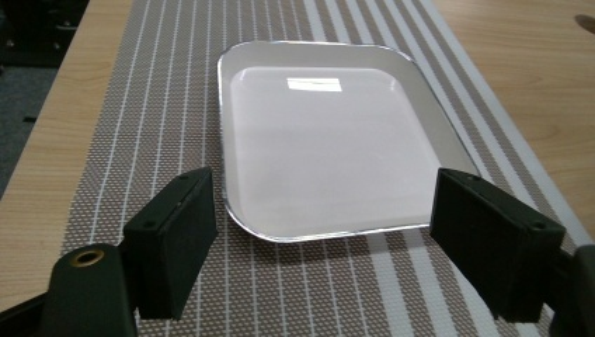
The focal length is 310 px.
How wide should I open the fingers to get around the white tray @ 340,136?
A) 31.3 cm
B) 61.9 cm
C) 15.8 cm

C)

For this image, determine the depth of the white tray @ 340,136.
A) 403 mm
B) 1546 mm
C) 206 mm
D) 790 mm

C)

